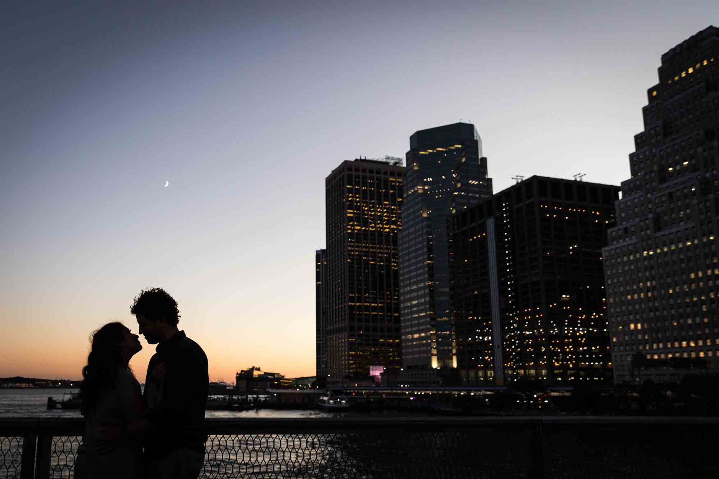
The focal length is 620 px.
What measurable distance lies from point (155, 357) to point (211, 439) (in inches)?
69.8

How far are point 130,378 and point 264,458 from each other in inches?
92.5

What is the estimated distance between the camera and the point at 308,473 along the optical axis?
26.3 ft

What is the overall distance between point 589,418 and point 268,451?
395 centimetres

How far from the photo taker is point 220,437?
22.9 feet

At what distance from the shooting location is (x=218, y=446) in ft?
22.0

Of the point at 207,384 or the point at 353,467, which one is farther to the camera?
the point at 353,467

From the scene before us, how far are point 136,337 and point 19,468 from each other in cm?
246

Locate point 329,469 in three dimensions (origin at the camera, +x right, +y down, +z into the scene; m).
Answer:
(-0.38, 2.86, 7.71)

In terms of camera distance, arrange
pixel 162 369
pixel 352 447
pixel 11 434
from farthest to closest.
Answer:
pixel 352 447 > pixel 11 434 > pixel 162 369

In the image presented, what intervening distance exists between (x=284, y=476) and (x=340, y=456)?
129 centimetres

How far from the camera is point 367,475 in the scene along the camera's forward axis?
709 centimetres

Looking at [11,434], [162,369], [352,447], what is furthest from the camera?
[352,447]

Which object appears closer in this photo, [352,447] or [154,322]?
[154,322]

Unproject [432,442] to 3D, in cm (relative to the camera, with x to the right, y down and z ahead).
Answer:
(89, 248, 756)

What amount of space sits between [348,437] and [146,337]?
301 centimetres

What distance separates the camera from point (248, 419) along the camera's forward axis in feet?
22.3

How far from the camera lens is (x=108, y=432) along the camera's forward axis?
540cm

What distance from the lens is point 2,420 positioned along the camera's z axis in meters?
6.62

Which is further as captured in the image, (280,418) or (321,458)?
(321,458)

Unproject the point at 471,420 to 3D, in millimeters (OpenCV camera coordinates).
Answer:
(1373, 2225, 7625)

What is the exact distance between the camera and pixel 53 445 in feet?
23.0

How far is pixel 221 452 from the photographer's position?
681 centimetres
